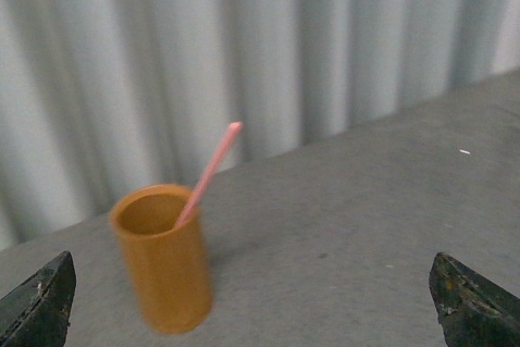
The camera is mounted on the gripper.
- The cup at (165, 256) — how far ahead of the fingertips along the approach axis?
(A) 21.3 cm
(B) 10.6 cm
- A
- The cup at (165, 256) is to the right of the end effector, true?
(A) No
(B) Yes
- A
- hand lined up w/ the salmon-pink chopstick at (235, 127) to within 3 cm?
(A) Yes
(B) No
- B
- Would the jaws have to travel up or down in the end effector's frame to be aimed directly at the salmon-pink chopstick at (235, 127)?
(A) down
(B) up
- A
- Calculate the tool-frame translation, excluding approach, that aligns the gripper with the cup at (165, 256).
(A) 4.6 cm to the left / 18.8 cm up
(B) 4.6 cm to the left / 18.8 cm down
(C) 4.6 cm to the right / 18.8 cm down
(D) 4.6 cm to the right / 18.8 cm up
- B
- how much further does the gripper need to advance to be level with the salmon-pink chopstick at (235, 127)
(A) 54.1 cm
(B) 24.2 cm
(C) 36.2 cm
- B
